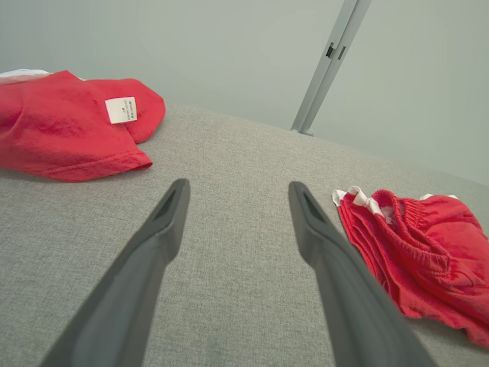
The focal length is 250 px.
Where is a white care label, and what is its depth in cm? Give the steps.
Location: (121, 106)
Edge pixels: (108, 112), (136, 108)
Apparent size = √((136 - 108)² + (112 - 108)²) = 28 px
Real size ≈ 2.8 cm
Distance = focal length · real size / apparent size = 250 · 2.8 / 28 = 25.0 cm
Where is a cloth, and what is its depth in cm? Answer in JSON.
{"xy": [22, 119], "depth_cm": 18.6}
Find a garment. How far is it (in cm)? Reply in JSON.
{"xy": [436, 265], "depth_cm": 19.0}
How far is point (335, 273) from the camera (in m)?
0.07
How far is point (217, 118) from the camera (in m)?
0.42
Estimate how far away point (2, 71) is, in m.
0.68
